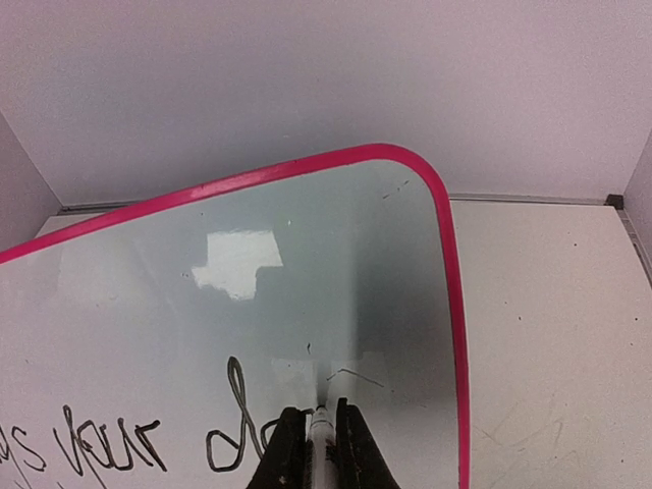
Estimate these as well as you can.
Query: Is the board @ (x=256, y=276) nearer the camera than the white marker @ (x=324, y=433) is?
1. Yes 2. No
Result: 2
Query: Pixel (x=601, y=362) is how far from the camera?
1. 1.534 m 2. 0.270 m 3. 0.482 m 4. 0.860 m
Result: 2
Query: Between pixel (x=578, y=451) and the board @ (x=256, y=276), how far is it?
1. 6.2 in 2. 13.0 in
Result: 2
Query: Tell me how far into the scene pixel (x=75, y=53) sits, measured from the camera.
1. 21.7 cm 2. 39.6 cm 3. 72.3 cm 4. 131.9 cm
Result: 2
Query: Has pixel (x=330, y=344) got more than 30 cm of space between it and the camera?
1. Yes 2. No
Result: 2
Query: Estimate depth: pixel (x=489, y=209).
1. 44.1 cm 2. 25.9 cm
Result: 1
